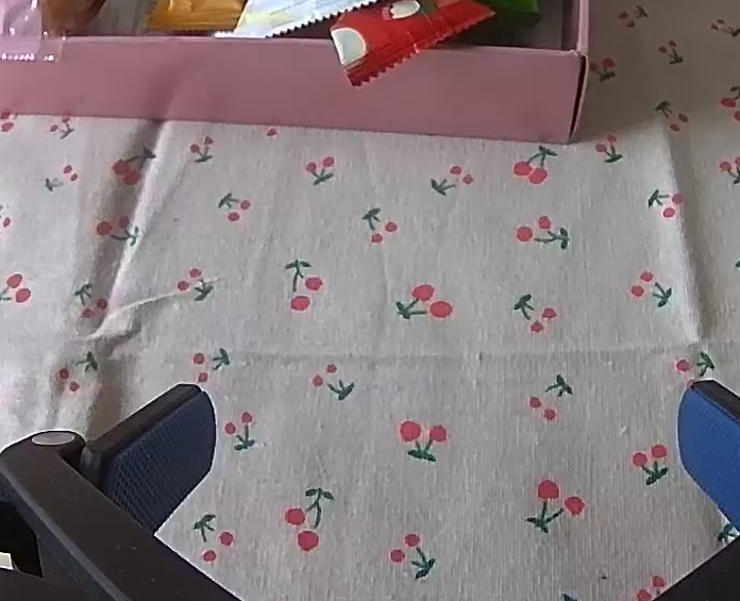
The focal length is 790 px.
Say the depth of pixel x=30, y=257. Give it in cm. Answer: I'd say 27.9 cm.
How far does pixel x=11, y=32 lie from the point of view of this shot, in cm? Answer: 27.0 cm.
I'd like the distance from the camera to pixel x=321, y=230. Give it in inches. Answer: Approximately 10.7 in.
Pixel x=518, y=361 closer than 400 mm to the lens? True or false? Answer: True.
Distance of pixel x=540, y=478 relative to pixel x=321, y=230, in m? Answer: That's roughly 0.112 m.
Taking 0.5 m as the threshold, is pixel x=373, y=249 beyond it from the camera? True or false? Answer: False.
